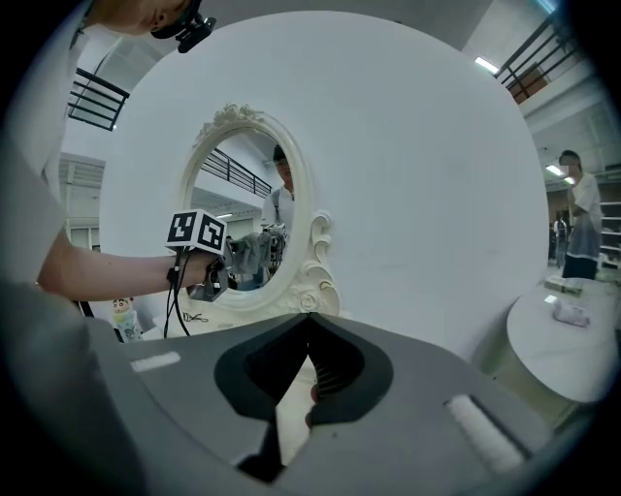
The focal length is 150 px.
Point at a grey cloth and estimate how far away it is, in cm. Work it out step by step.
Position in the image: (250, 257)
Endpoints: (250, 273), (251, 232)
Apparent size = √((251 − 250)² + (273 − 232)²) = 41 px
True size ≈ 10.6 cm
Distance from the camera = focal length × true size / apparent size = 150 × 10.6 / 41 = 38.8 cm
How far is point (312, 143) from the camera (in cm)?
35.8
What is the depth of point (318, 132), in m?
0.354
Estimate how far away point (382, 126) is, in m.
0.333
